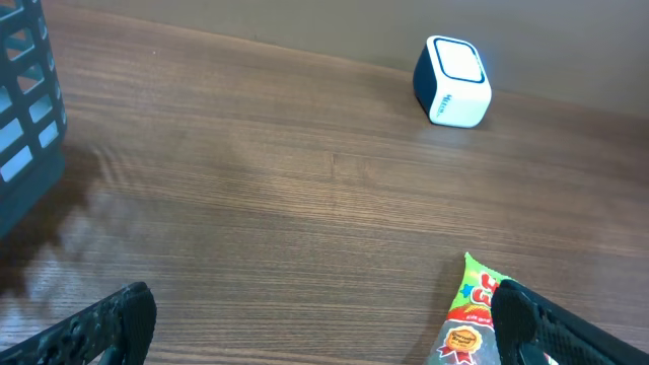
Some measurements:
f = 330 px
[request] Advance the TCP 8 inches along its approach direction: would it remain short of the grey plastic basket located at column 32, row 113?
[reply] no
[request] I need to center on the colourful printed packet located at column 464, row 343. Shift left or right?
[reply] right
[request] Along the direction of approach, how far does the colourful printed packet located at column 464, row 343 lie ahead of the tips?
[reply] 8.2 centimeters
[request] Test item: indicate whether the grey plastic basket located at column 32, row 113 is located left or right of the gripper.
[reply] left
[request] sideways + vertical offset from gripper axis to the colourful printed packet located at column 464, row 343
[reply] 9.6 centimeters right, then 12.4 centimeters down
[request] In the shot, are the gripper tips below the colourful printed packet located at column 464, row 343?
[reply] no
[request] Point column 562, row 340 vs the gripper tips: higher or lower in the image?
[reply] lower
